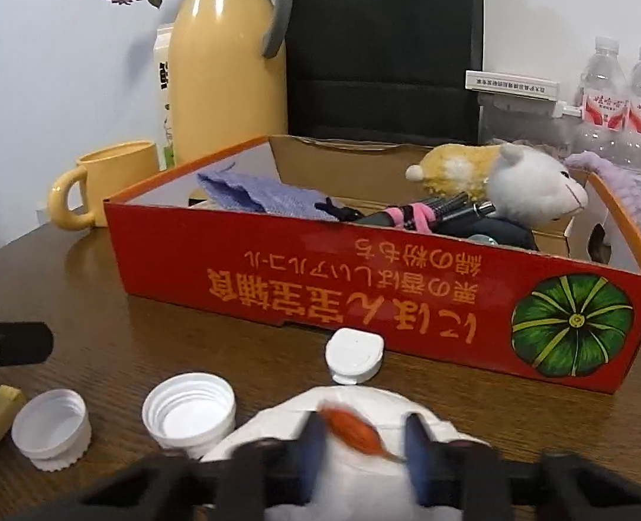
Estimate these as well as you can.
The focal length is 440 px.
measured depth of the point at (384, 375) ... 212 millimetres
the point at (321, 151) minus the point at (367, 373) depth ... 235 millimetres
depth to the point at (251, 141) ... 429 millimetres
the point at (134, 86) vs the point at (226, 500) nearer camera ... the point at (226, 500)
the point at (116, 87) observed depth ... 853 millimetres
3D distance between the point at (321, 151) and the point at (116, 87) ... 677 millimetres
